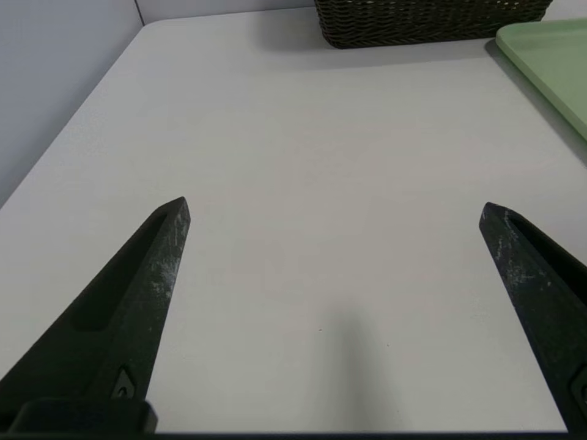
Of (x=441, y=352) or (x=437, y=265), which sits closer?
(x=441, y=352)

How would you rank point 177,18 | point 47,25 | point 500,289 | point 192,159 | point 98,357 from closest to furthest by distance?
point 98,357, point 500,289, point 192,159, point 47,25, point 177,18

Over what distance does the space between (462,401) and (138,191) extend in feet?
0.800

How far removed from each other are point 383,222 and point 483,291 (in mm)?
69

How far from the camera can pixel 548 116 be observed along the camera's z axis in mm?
308

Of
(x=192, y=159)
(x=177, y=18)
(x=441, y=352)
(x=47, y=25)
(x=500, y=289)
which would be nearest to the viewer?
(x=441, y=352)

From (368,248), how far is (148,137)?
0.221 m

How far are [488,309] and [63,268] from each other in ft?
0.797

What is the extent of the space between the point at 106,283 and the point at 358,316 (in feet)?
0.456

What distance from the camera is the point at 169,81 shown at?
0.419 m

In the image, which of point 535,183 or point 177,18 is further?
point 177,18

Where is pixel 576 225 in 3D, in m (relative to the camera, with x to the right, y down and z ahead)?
(0.167, 0.003, 0.225)

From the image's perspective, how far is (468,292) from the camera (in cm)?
20.1

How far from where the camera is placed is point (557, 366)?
3.25 inches

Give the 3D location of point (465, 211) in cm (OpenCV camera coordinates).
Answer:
(10.7, -0.5, 24.3)

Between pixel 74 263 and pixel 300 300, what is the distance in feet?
0.470

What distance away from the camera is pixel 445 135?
303 millimetres

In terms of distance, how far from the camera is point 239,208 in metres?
0.264

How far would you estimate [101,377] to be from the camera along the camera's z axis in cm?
6.7

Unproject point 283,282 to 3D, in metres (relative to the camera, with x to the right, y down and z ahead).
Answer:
(-0.005, 0.034, 0.218)

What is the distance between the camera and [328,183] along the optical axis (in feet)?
0.899

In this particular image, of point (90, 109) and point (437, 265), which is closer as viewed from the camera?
point (437, 265)

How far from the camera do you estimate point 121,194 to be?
28.8cm
